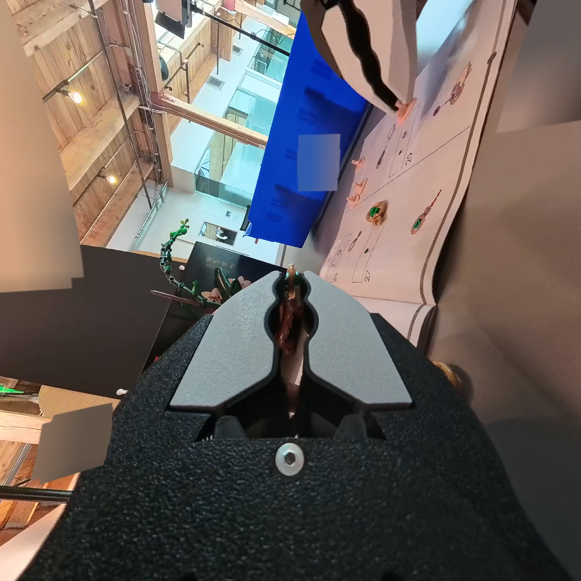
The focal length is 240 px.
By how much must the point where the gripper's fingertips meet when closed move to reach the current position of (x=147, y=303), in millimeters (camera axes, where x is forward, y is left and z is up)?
(357, 294, -35)

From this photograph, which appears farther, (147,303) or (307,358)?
(147,303)

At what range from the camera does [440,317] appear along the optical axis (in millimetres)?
117

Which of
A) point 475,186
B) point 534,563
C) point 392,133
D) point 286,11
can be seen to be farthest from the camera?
point 286,11

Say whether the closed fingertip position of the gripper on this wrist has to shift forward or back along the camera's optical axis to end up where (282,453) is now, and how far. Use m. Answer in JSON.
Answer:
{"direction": "back", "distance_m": 0.093}

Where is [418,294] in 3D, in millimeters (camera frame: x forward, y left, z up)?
(131, -69, -2)

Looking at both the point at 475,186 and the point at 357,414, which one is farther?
the point at 475,186

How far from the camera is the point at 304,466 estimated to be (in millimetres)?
49

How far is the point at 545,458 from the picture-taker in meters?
0.07

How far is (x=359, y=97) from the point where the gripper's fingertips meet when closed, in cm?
28.5

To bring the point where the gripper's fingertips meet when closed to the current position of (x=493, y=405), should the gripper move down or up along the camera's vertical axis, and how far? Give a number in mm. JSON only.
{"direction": "down", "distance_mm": 49}

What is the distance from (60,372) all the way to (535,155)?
2.130 feet

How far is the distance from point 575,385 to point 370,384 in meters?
0.06

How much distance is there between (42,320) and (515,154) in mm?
705

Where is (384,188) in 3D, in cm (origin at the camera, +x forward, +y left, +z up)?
(21.2, -8.2, 8.8)

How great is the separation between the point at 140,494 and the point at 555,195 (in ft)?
0.47

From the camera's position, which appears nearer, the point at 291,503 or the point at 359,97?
the point at 291,503

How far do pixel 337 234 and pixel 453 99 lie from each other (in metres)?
0.16

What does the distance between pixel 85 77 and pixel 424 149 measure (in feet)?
16.31

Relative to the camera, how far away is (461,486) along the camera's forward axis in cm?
4.9

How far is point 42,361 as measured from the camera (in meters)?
0.45

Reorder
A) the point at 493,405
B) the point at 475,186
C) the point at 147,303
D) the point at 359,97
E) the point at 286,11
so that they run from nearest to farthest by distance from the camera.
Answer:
the point at 493,405 < the point at 475,186 < the point at 359,97 < the point at 147,303 < the point at 286,11

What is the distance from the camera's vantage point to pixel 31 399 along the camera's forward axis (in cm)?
311.9

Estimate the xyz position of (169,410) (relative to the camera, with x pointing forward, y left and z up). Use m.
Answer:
(0.063, 0.031, -0.031)

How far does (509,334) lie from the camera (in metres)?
0.09

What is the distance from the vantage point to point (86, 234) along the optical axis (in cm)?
420.2

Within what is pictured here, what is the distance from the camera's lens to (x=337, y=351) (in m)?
0.08
